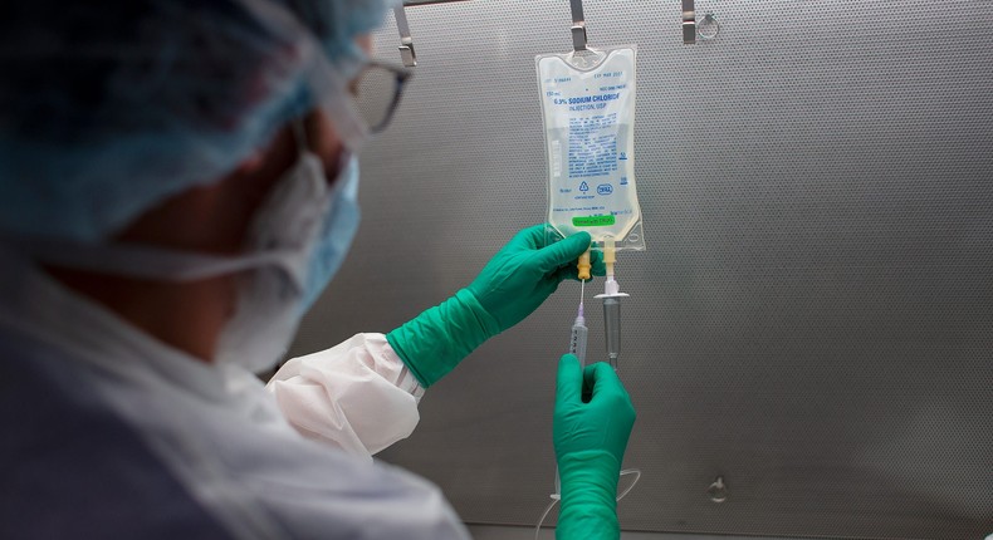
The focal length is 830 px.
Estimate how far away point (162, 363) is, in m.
0.467
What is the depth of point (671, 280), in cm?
83.9
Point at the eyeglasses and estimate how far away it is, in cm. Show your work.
Position in the image: (378, 93)
Opposite edges: (370, 132), (386, 64)
Size in pixels = sqrt((386 - 370)^2 + (132 - 64)^2) = 70 px
Real size ≈ 4.8 cm
Depth = focal length * real size / size in pixels = 830 * 4.8 / 70 = 56.9 cm
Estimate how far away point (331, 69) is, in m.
0.464
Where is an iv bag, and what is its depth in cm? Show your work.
Position in the image: (591, 143)
Opposite edges: (583, 50), (598, 246)
Size in pixels = sqrt((598 - 583)^2 + (246 - 50)^2) = 197 px
Real size ≈ 18.3 cm
Depth = focal length * real size / size in pixels = 830 * 18.3 / 197 = 77.1 cm
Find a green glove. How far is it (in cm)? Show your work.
Position in the image: (489, 303)
Opposite edges: (404, 361), (585, 232)
Size in pixels = sqrt((585 - 404)^2 + (361 - 232)^2) = 222 px
Real size ≈ 21.5 cm
Depth = focal length * real size / size in pixels = 830 * 21.5 / 222 = 80.4 cm
